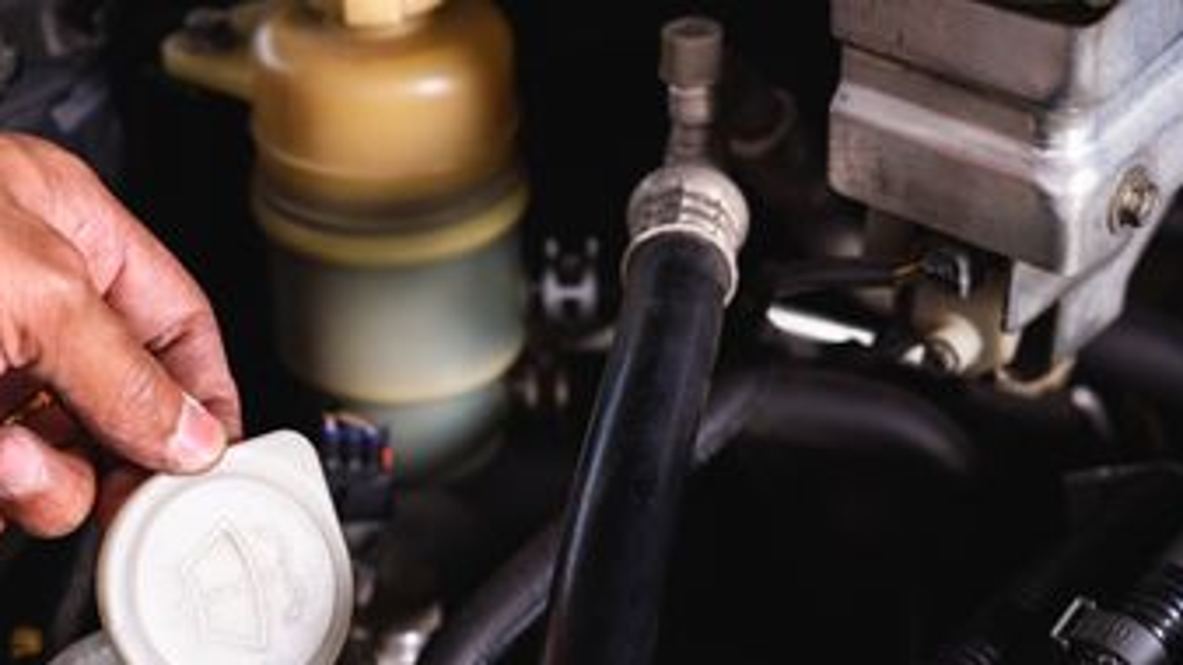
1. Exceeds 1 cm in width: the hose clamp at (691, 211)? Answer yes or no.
yes
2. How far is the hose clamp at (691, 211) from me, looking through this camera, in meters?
0.834 m
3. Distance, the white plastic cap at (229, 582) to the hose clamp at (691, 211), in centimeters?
13.4 cm
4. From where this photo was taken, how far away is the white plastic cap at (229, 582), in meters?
0.804 m
